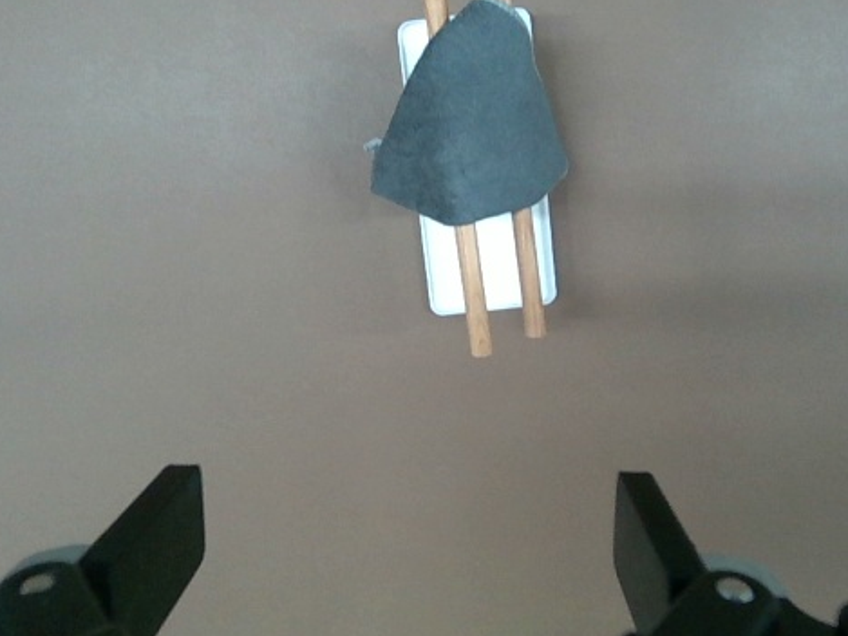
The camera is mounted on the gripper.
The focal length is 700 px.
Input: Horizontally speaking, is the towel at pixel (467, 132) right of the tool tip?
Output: yes
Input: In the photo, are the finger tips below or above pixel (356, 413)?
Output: below
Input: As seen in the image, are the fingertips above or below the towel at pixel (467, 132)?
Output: below
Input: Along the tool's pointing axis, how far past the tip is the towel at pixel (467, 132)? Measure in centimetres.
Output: 28.5 cm
